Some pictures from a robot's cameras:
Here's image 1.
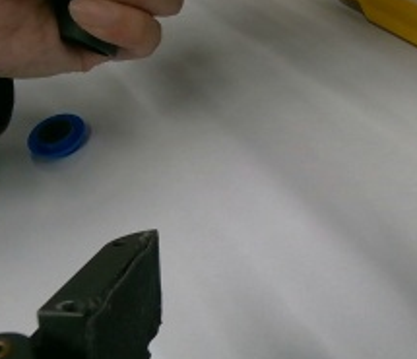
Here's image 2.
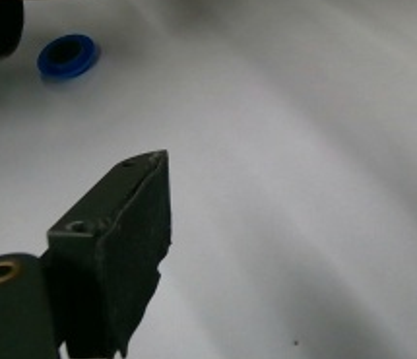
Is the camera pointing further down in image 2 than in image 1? yes
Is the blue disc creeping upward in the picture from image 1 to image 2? yes
